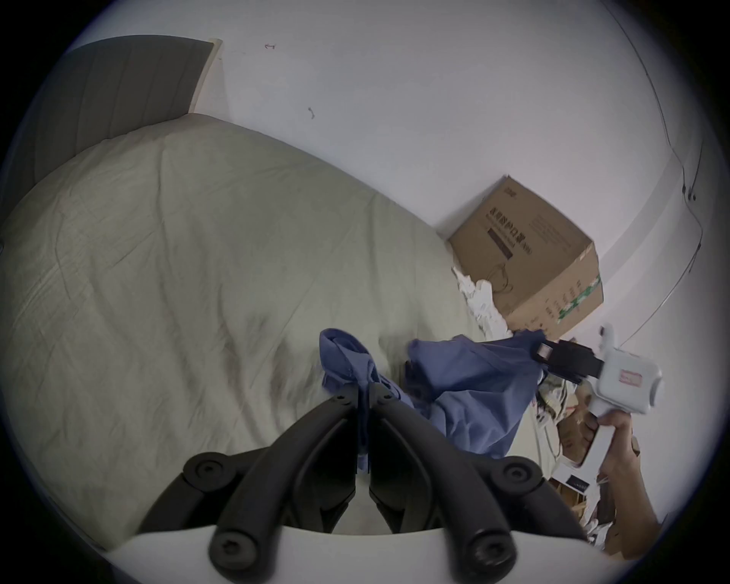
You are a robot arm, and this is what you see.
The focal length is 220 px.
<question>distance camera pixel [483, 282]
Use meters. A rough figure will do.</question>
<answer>0.74 m.</answer>
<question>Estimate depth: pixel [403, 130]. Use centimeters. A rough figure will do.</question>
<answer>75 cm.</answer>
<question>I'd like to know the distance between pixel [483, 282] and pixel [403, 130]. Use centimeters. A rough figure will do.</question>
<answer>72 cm.</answer>
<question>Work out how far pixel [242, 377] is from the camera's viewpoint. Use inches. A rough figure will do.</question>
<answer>8 in.</answer>
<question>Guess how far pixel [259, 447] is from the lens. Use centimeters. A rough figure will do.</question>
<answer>16 cm.</answer>
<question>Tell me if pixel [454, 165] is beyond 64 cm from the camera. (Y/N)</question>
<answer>Y.</answer>
